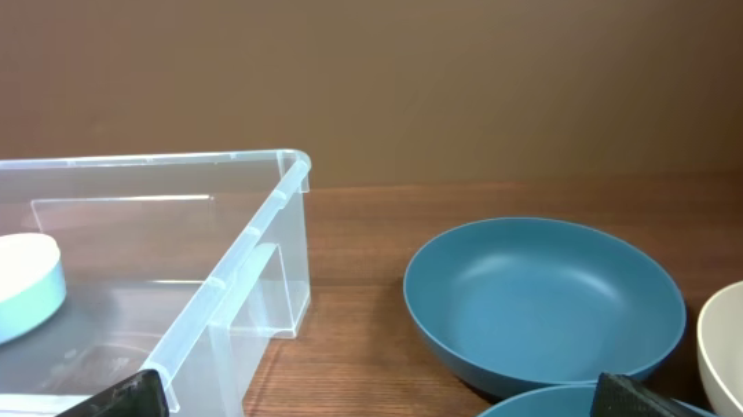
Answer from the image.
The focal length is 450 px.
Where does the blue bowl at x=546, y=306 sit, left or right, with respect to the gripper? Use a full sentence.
For alignment with the blue bowl at x=546, y=306, the direction of travel is right.
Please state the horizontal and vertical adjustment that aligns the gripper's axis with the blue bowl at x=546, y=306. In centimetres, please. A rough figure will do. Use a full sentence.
The alignment correction needed for the blue bowl at x=546, y=306 in gripper coordinates is 13 centimetres right and 15 centimetres down.
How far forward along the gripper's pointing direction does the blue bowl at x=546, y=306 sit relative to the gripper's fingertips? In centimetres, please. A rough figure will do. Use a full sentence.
Along the gripper's pointing direction, the blue bowl at x=546, y=306 lies ahead of the fingertips by 25 centimetres.
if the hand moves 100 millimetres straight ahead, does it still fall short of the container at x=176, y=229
Yes
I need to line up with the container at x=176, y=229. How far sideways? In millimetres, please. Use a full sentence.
Lining my fingers up with the container at x=176, y=229 takes a sideways move of 202 millimetres left.
